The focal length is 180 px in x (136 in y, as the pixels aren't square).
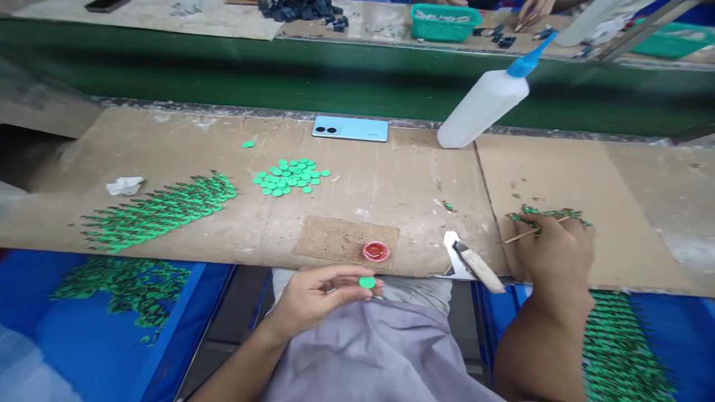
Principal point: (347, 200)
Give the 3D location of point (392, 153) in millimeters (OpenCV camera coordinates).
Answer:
(94, -133, 375)

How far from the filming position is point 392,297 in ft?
1.248

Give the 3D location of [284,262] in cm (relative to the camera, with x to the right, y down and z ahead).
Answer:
(-10.1, 13.2, 28.5)

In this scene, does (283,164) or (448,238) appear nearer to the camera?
(448,238)

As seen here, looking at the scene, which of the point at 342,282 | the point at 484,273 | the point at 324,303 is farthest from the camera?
the point at 484,273

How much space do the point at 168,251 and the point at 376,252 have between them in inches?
13.60

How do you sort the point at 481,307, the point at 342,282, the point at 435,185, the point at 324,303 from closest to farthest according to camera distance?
the point at 324,303 → the point at 342,282 → the point at 435,185 → the point at 481,307

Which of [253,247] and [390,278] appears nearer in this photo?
[253,247]

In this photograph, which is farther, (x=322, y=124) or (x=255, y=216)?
(x=322, y=124)

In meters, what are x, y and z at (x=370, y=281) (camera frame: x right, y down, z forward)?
(0.026, 0.120, 0.200)

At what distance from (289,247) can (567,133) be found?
27.95 inches

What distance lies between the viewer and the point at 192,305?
0.369m

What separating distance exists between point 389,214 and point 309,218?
14.4 cm

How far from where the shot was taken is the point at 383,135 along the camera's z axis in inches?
15.09

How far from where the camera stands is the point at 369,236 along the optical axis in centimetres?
30.1

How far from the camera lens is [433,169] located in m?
0.364

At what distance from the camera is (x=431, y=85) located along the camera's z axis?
458mm

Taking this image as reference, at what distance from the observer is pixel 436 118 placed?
434 mm

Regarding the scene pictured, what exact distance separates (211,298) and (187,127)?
522 millimetres

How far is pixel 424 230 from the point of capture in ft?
1.025

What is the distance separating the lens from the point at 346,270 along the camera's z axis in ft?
0.646

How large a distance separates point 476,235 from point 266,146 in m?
0.458

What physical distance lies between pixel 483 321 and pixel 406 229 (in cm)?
44.5
